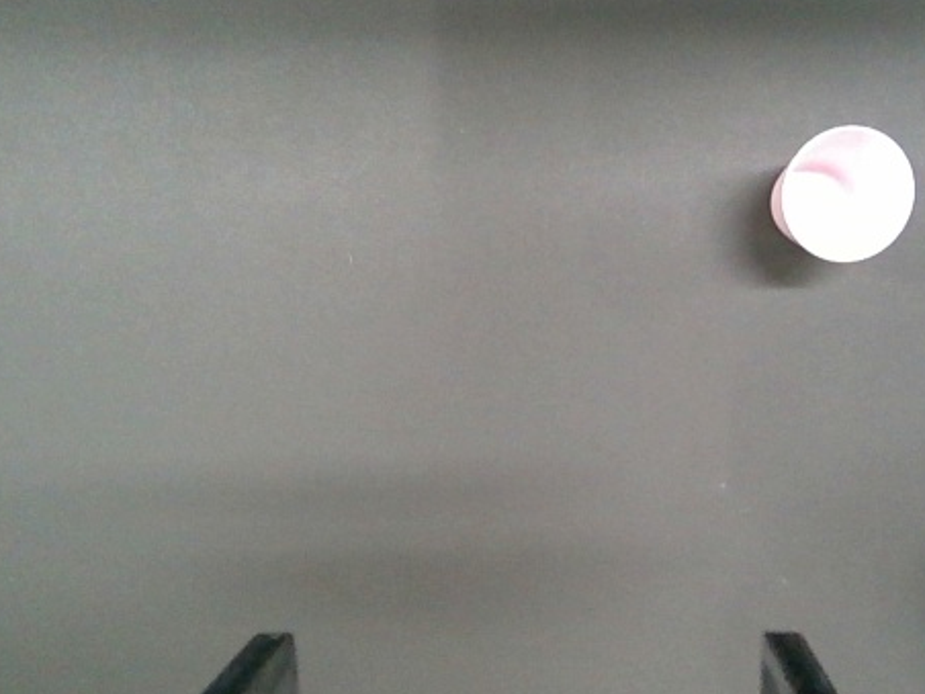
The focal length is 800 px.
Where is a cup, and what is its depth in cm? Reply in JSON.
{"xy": [844, 195], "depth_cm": 48.6}
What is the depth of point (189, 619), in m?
0.606
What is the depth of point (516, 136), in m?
0.541
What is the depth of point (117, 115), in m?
0.551
